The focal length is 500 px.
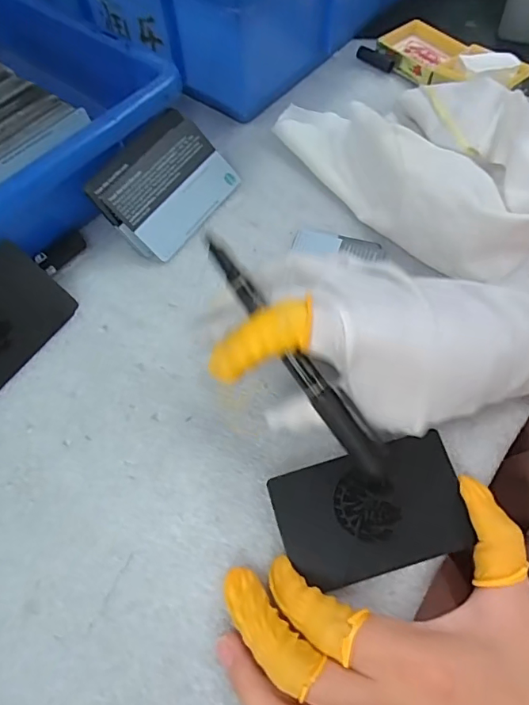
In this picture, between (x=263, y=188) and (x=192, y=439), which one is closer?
(x=192, y=439)

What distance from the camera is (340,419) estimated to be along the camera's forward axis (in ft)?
0.73

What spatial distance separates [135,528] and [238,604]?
63 millimetres

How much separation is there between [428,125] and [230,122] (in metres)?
0.14

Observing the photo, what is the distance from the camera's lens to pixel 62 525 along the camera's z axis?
0.24 m

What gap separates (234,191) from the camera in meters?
0.34

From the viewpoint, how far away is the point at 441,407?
222mm

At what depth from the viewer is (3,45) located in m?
0.41

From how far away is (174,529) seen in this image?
0.24m

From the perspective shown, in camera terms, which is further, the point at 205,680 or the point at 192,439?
the point at 192,439

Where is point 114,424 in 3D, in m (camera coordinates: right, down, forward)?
(-0.080, 0.039, 0.264)

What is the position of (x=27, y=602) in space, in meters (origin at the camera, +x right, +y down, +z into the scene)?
(-0.107, 0.113, 0.223)

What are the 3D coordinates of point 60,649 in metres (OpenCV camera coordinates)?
(-0.088, 0.128, 0.214)

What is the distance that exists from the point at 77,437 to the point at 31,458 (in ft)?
0.08

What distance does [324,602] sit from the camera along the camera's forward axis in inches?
8.00

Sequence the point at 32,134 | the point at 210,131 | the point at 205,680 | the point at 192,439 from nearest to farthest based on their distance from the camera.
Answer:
the point at 205,680
the point at 192,439
the point at 32,134
the point at 210,131

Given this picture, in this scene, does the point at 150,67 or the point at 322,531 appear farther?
the point at 150,67

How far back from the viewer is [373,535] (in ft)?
0.74

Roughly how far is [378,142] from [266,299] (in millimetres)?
157

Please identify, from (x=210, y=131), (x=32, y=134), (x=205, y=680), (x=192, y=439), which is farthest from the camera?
(x=210, y=131)

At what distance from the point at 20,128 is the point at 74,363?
13.9 centimetres

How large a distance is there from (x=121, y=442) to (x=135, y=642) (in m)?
0.09

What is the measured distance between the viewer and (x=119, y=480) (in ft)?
0.82
